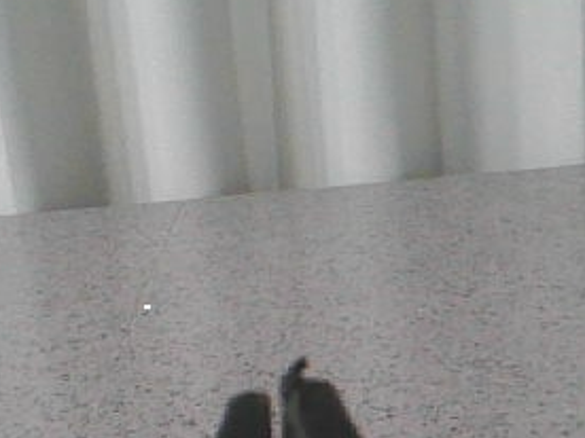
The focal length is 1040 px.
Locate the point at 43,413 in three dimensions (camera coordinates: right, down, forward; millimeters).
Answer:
(-101, 79, 424)

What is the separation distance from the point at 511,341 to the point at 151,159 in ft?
1.141

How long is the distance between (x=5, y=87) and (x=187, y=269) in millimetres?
212

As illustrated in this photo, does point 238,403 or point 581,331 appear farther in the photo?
point 581,331

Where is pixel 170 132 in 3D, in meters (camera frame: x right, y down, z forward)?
(-0.084, -0.060, 0.710)

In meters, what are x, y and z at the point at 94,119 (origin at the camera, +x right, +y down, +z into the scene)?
(-0.142, -0.071, 0.742)

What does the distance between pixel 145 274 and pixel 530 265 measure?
0.679 ft

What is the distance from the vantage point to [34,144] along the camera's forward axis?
2.350 ft

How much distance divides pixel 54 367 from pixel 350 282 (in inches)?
6.11

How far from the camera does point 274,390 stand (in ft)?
1.392

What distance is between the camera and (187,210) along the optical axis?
0.693 m

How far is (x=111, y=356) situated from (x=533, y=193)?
0.308m

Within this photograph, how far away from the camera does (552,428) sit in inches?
14.85

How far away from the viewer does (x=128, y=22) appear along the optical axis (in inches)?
27.44

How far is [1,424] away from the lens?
41.7 centimetres

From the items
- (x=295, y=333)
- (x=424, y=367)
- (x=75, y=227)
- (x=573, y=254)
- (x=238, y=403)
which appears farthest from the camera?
(x=75, y=227)

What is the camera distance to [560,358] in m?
0.429

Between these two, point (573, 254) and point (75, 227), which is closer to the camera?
point (573, 254)

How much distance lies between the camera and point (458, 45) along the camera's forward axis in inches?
28.25

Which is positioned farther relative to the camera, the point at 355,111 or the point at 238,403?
the point at 355,111

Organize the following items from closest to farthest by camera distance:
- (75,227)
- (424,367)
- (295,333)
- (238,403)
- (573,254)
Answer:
(238,403) → (424,367) → (295,333) → (573,254) → (75,227)

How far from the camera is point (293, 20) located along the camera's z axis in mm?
705

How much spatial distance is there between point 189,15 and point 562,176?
26.7cm
